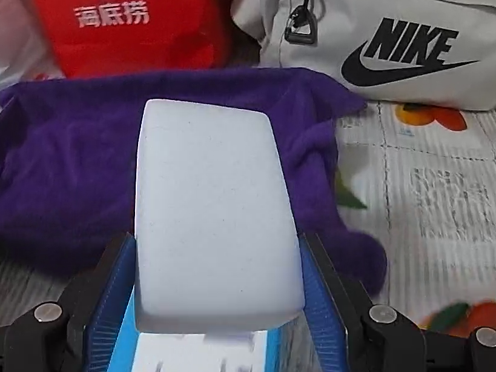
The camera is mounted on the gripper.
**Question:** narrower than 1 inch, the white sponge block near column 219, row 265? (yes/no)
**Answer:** No

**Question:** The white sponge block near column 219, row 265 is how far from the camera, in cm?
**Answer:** 10.8 centimeters

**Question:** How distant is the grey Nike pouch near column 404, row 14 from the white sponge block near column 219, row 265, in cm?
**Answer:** 30.5 centimeters

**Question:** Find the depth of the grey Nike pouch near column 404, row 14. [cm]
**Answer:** 30.1 centimeters

